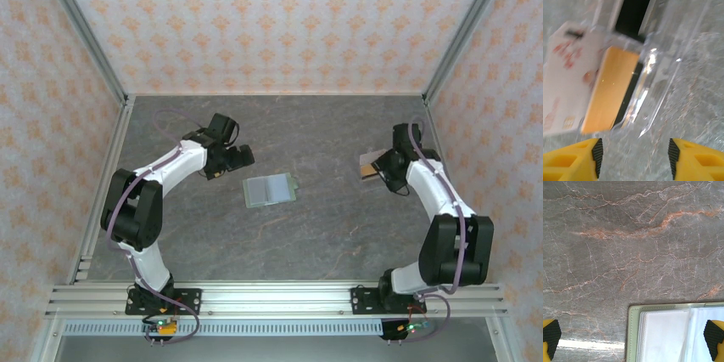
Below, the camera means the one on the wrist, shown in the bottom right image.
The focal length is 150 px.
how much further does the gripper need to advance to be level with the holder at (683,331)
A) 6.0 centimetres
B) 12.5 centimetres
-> A
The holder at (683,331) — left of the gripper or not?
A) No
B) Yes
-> A
